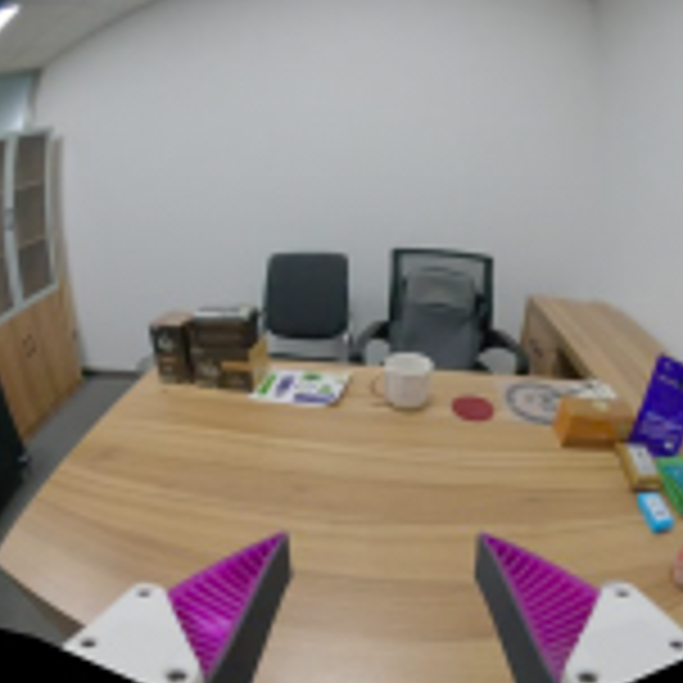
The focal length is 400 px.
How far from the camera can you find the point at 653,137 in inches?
41.47

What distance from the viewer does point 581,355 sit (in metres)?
1.005

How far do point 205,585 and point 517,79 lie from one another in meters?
2.139

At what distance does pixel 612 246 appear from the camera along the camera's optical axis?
4.992ft

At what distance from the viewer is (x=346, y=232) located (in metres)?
1.911

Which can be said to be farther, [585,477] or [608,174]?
[608,174]

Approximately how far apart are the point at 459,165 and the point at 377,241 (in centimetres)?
55.5

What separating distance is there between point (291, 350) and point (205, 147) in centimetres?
123.4

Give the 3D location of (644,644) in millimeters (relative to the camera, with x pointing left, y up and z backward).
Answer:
(-68, -68, -48)

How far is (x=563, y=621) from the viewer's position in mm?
75

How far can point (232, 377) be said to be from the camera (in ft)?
2.717

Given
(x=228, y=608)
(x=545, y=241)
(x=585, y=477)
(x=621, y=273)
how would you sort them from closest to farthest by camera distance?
(x=228, y=608) < (x=585, y=477) < (x=621, y=273) < (x=545, y=241)

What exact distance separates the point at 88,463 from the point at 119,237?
1891mm

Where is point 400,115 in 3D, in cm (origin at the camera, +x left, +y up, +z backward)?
(-24.5, 109.4, -165.5)

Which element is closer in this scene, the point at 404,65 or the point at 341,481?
the point at 341,481

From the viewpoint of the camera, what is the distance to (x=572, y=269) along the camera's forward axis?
177.8 cm

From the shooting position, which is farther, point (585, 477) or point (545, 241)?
point (545, 241)

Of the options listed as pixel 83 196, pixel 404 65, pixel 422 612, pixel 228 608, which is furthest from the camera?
pixel 83 196

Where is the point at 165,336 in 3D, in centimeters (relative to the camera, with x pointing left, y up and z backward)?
(39.9, 2.0, -83.3)

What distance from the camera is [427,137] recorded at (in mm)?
1677

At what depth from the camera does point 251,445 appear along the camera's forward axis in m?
0.678

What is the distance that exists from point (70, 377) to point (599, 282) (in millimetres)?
3225

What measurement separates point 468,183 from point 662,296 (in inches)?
40.34
